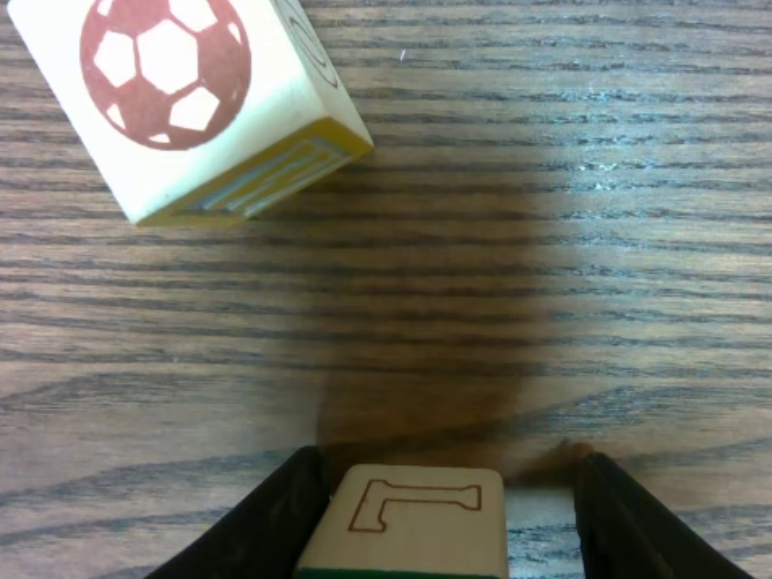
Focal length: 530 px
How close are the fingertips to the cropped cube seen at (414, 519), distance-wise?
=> 1.7 cm
